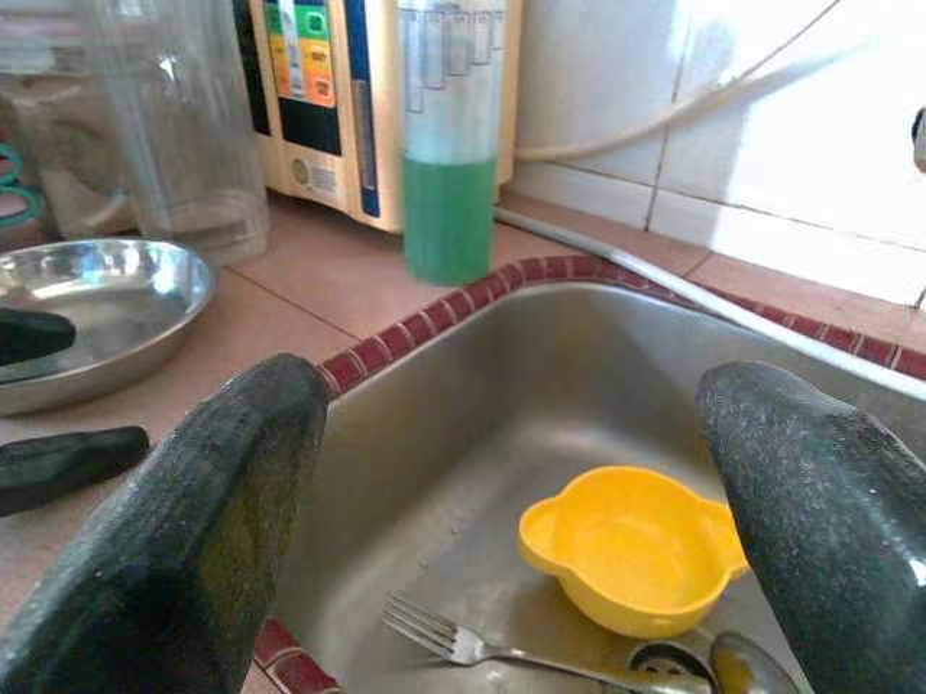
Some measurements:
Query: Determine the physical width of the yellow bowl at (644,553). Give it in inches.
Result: 4.2
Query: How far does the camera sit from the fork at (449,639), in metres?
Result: 0.348
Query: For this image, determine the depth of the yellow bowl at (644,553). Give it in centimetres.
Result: 37.6
